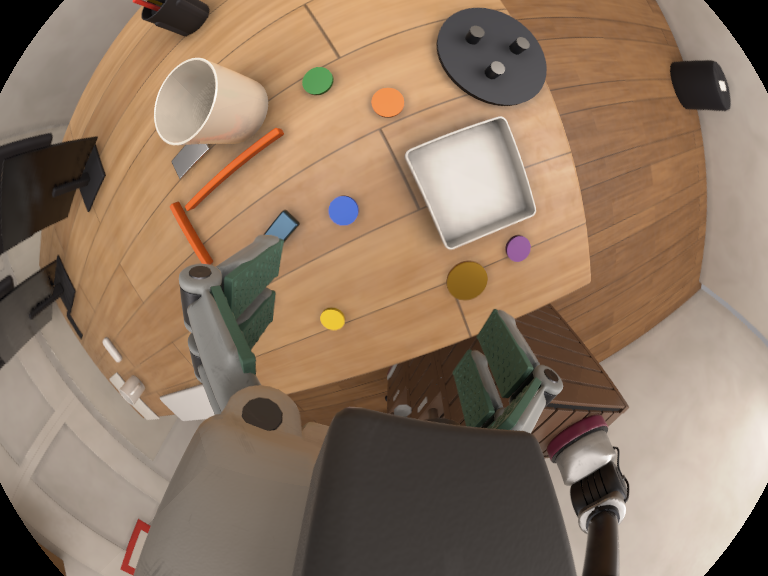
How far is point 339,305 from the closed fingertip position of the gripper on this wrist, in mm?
320

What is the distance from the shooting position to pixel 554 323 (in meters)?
0.79

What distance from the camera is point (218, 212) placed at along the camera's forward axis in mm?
370

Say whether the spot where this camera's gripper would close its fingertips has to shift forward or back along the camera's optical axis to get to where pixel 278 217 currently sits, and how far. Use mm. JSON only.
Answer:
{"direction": "forward", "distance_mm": 225}

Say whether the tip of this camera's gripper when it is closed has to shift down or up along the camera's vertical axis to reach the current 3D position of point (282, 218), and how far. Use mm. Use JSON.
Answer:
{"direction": "up", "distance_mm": 119}

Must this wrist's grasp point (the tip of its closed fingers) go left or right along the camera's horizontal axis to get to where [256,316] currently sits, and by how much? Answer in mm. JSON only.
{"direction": "left", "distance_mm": 57}

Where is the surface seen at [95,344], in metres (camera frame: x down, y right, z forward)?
(0.249, -1.272, 0.607)

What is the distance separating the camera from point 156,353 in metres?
0.56

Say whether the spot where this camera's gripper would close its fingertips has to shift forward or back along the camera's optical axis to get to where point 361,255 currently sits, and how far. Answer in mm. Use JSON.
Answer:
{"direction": "forward", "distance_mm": 266}

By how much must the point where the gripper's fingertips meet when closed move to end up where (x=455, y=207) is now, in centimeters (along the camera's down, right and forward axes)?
(-13.2, 10.7, 22.2)

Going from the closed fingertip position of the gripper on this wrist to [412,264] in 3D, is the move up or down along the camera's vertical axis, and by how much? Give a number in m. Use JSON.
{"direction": "up", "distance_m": 0.051}

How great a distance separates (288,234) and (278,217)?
1.21 inches

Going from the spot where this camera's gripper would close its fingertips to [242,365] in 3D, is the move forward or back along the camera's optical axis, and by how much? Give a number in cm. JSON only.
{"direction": "back", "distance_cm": 8.2}

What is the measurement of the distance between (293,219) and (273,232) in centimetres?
4.0

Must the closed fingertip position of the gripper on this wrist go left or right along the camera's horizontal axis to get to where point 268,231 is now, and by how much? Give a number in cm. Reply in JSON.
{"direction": "left", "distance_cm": 17.7}

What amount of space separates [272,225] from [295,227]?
3.9 centimetres

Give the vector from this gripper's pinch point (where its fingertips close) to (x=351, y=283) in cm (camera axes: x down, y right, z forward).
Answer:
(-2.2, -5.1, 29.0)

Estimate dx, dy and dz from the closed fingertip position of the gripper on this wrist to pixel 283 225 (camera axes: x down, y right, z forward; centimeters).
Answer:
(-10.9, -15.0, 23.1)

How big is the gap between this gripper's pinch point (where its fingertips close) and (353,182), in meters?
0.27

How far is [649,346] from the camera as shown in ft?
4.19
